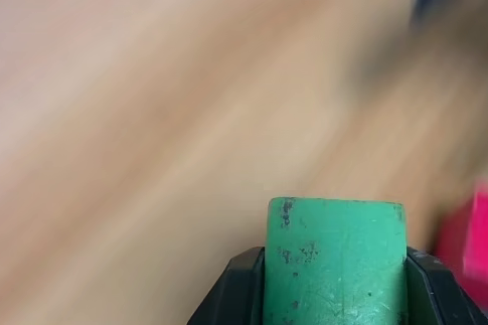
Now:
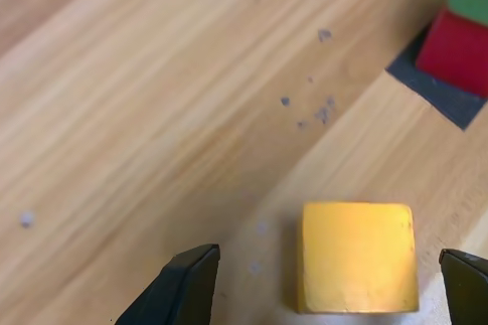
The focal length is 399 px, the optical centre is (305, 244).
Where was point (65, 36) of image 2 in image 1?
[67, 297]
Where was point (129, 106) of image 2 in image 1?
out of view
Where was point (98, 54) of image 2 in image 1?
[99, 313]
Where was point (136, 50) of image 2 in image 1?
[138, 304]
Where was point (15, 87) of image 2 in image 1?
out of view
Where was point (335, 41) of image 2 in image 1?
hidden
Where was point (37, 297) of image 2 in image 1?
out of view
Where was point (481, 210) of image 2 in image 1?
out of view
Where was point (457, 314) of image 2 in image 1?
on the gripper
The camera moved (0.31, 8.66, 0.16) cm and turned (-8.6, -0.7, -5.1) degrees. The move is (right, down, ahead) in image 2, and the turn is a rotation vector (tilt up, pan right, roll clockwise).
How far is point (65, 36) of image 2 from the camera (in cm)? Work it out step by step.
Same point in image 1: (67, 297)
Lens distortion: small
With the camera's turn undone = (67, 297) rotated by (8.6, 0.7, 5.1) degrees = (74, 216)
Disparity in y = 216 - 36 = 180 px
Pixels from centre = 216 - 244 = -28 px
Depth = (focal length * move down - pixels from centre * move ahead) / disparity = (399 * 8.66 - (-28) * 0.16) / 180 = (3455.34 - (-4.48)) / 180 = 3459.82 / 180 = 19.2 cm
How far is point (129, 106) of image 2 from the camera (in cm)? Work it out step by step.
Same point in image 1: out of view, so can't triangulate
Depth by eye: about 18.4 cm
